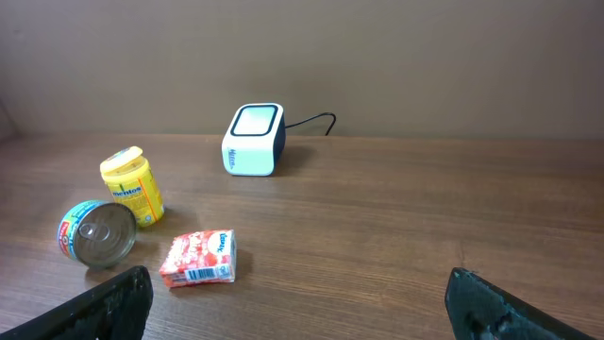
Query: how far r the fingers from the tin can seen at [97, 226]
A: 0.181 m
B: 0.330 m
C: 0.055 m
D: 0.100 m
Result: B
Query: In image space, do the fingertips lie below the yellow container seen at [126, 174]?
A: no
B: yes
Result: B
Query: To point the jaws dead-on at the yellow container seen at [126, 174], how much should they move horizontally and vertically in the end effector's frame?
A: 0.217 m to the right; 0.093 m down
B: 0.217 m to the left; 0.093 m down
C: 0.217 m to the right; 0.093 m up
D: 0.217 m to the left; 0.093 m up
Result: B
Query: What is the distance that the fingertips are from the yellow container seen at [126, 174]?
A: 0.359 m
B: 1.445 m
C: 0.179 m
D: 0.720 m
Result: A
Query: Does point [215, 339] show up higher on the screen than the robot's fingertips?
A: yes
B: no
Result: B
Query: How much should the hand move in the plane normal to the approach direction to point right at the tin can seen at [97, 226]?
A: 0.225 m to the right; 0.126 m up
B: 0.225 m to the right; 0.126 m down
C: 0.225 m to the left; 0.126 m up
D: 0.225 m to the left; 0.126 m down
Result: D
